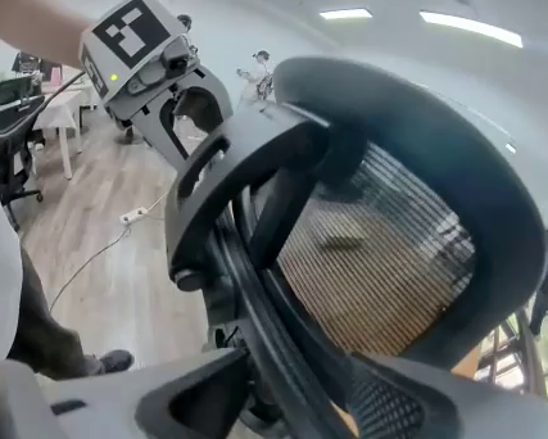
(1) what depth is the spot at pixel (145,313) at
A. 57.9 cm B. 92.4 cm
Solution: B
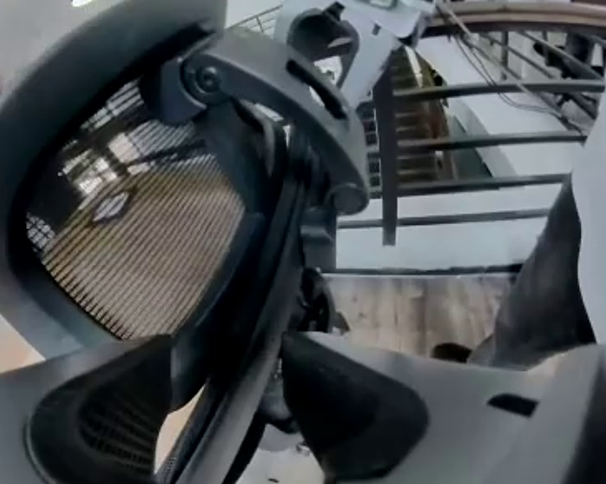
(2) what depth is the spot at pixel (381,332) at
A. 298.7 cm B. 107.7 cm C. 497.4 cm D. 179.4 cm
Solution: B
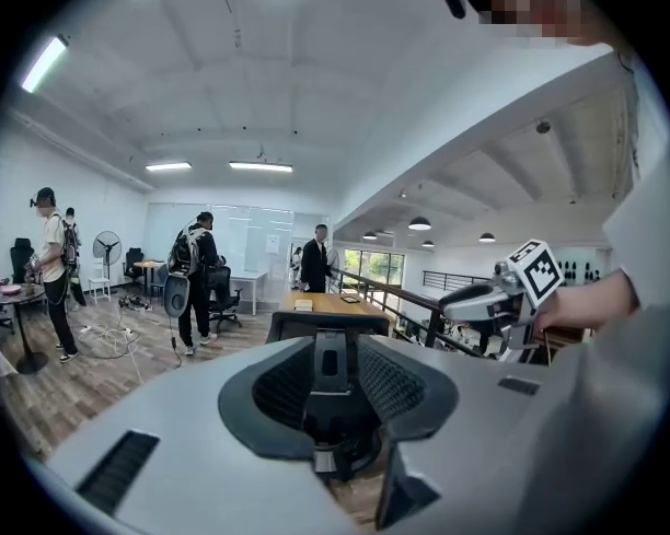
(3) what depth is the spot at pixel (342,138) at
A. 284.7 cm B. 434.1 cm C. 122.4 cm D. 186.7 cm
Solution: A
